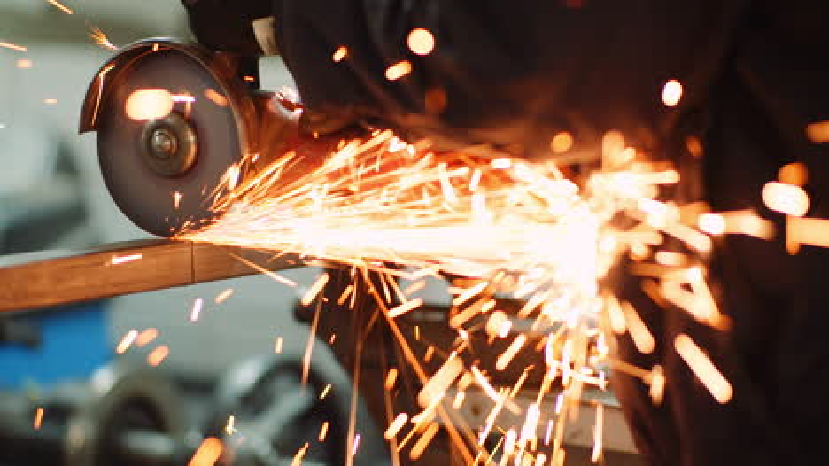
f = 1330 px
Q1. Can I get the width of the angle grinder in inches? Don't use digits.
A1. Five inches.

